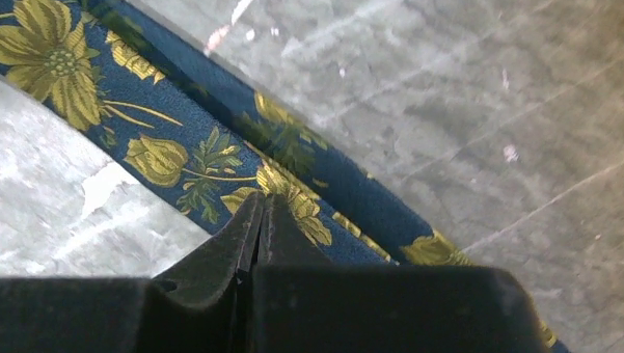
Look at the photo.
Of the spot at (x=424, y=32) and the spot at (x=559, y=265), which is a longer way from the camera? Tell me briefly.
I'd go with the spot at (x=559, y=265).

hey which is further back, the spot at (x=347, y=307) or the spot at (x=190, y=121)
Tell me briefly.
My answer is the spot at (x=190, y=121).

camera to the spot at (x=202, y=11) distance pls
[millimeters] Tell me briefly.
The camera is 155 mm from the spot at (x=202, y=11).

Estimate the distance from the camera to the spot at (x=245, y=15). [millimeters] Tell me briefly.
It's roughly 157 mm from the lens.

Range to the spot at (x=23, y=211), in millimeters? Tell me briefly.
Maybe 163 mm.

